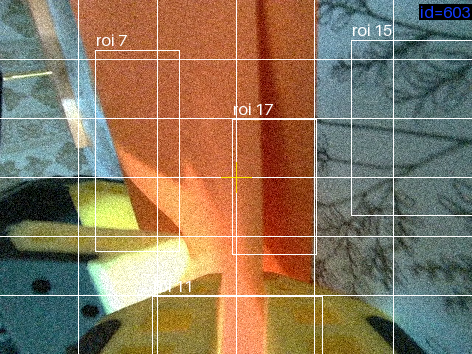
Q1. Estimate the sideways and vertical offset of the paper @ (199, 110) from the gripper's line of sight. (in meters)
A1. left by 0.013 m, up by 0.052 m

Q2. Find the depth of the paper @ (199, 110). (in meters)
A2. 0.089 m

